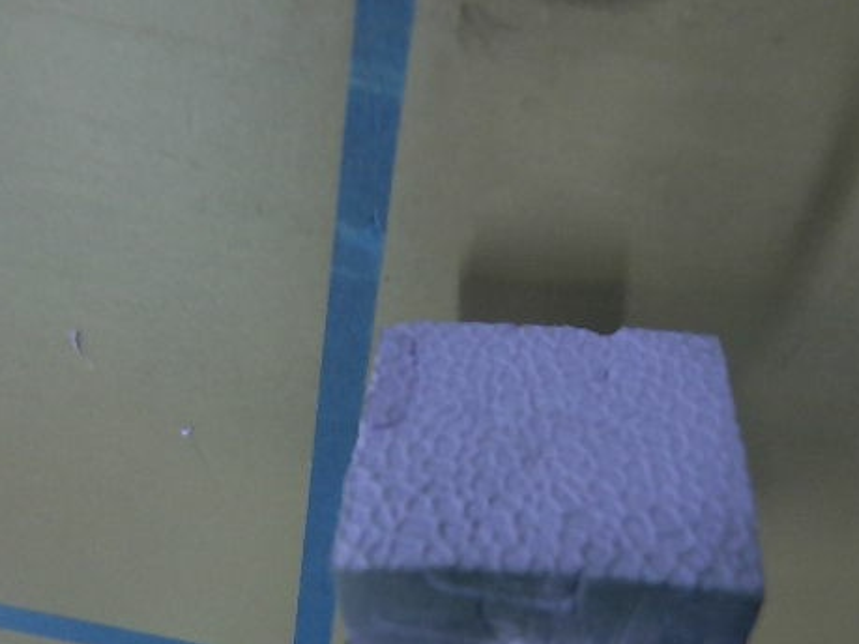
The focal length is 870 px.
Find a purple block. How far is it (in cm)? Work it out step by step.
Pixel: (549, 573)
Edges: (335, 558), (758, 558)
Size in the image = 758 - 335 = 423 px
Real size: about 5.7 cm
Distance from the camera = focal length * real size / size in the image = 870 * 5.7 / 423 = 11.7 cm
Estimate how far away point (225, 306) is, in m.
0.18
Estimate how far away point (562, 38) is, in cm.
14.6
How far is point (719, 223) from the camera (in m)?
0.16
